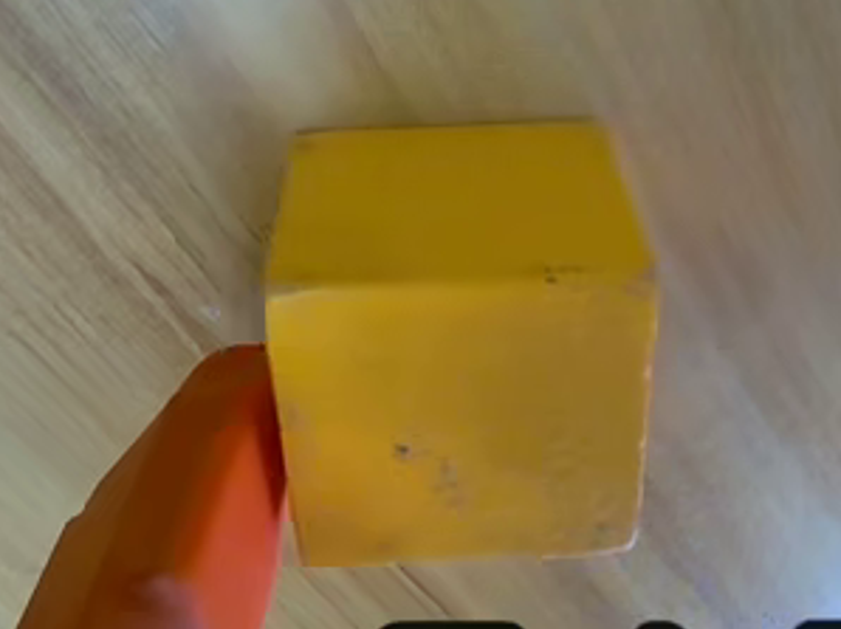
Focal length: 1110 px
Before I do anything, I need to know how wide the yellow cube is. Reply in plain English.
A grasp on the yellow cube requires a jaw opening of about 4 centimetres.
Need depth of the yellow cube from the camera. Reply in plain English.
The yellow cube lies at roughly 11 centimetres from the camera.
